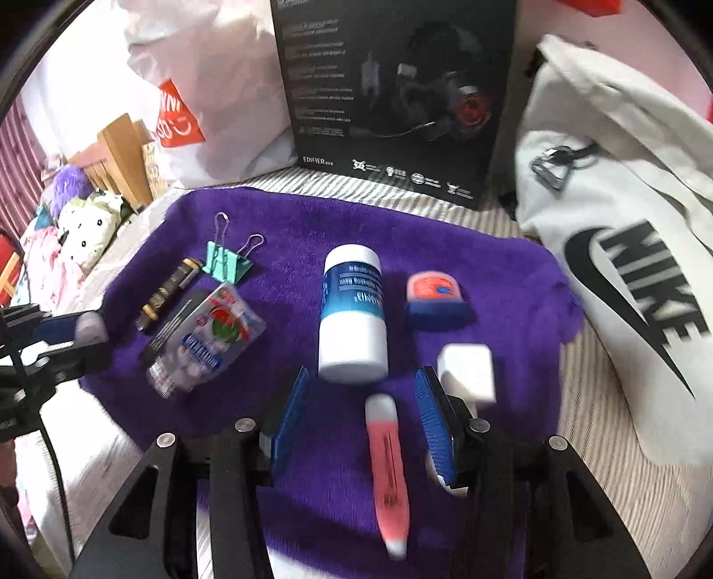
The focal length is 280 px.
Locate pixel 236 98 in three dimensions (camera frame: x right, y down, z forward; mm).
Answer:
(-124, -202, 192)

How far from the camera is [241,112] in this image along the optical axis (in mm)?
209

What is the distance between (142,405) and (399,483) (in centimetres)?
18.1

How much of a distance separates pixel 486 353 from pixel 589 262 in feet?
0.35

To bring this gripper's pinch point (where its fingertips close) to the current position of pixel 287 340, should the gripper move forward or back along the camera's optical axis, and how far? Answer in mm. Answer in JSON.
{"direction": "forward", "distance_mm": 40}

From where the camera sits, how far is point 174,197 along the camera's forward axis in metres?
0.30

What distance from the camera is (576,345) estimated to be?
0.519 feet

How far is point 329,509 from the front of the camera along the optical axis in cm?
11.3

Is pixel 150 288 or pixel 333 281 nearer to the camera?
pixel 333 281

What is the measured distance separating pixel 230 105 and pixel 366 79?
0.444 ft

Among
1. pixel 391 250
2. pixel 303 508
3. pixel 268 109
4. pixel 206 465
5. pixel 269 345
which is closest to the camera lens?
pixel 206 465

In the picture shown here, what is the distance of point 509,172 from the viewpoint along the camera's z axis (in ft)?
0.71

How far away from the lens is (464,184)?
0.22m

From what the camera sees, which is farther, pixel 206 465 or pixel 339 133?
pixel 339 133

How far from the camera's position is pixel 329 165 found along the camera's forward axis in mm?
275

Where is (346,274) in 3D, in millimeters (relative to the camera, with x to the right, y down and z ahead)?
(-9, -16, 151)

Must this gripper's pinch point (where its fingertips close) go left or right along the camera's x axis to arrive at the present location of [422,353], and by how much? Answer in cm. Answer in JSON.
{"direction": "right", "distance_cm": 3.5}

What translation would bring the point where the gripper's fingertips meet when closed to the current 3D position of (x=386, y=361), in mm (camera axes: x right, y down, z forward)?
(11, -8, 4)

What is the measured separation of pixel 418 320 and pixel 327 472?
0.335 ft

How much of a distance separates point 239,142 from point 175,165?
0.10 meters

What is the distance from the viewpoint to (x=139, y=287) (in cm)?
18.7

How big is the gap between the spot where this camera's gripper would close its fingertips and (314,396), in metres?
0.04

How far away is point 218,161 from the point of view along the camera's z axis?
0.813 ft

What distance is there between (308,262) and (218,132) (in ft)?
0.58

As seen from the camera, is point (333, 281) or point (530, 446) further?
point (333, 281)

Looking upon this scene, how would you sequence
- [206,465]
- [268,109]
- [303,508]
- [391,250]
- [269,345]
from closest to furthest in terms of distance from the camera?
[206,465]
[303,508]
[269,345]
[391,250]
[268,109]

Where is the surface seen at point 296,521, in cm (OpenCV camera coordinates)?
(-3.5, 11.6, 10.8)
